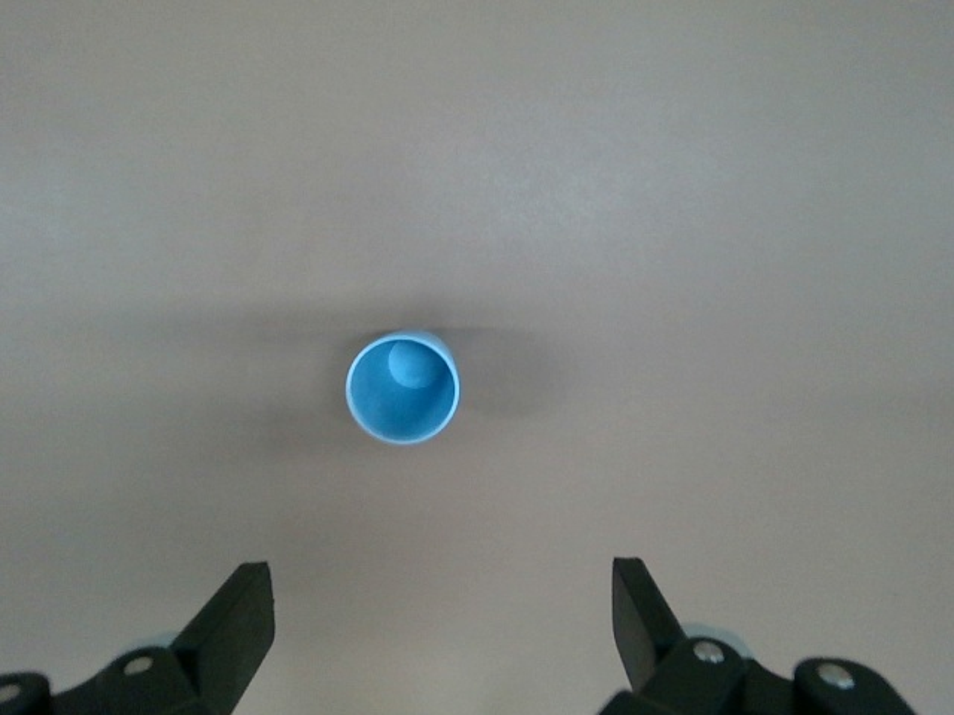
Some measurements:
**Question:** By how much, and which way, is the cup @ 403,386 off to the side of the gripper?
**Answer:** left by 53 millimetres

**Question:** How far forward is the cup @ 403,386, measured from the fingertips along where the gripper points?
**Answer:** 336 millimetres

